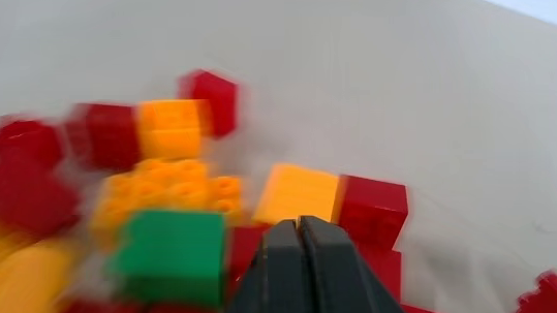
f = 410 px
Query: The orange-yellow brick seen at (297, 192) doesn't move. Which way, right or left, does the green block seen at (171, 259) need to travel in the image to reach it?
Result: right
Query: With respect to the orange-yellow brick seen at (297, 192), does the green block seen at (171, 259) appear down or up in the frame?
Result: down
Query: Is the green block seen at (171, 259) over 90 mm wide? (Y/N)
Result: N
